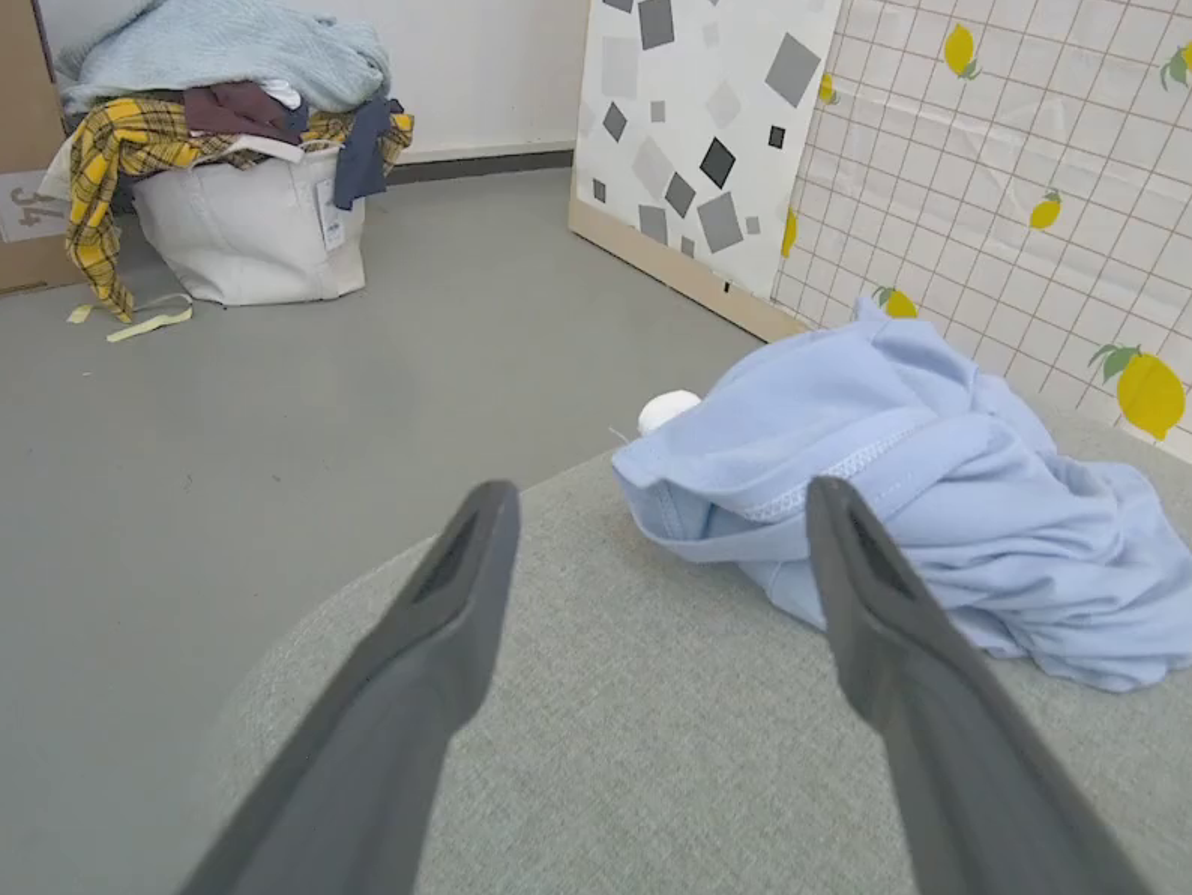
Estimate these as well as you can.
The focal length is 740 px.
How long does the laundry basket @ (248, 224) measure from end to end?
Taking its longest dimension, the laundry basket @ (248, 224) measures about 32.5 centimetres.
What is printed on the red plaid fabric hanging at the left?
The plaid fabric hanging at the left is yellow with dark lines, not red.
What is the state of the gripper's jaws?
Open and empty
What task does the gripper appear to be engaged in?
The gripper appears to be handling laundry, with a garment lying in front of it.
